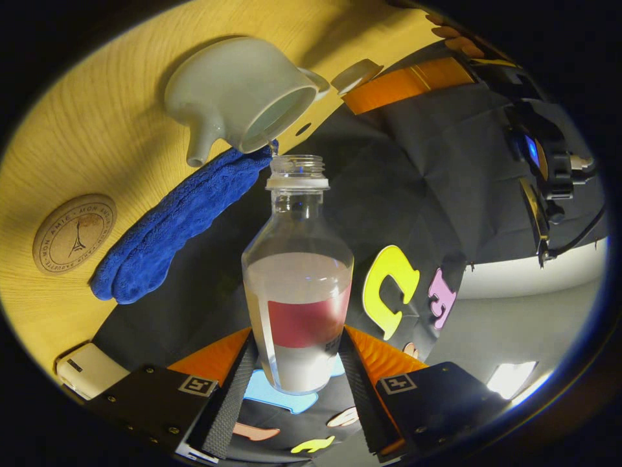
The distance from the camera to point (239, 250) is 48.9 cm.
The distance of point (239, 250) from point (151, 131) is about 41.9 cm.
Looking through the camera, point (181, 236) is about 26.7 cm away.
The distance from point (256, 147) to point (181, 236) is 22.4 cm.
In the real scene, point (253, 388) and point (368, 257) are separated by 57.7 cm, point to point.
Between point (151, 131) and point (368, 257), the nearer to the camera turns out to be point (151, 131).
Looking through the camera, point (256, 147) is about 12.4 cm away.
